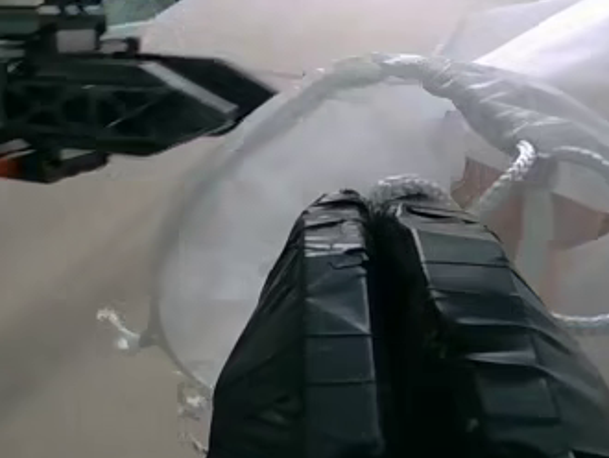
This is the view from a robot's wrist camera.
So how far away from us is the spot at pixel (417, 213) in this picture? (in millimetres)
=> Roughly 84 mm.
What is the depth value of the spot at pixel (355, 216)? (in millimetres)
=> 86 mm from the camera.
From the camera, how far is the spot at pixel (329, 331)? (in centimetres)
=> It's about 7 cm away.
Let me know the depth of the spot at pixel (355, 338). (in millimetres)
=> 64 mm from the camera.
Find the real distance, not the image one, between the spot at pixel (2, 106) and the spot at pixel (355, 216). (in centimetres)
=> Close to 20 cm.
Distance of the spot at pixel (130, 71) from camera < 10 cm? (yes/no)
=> no
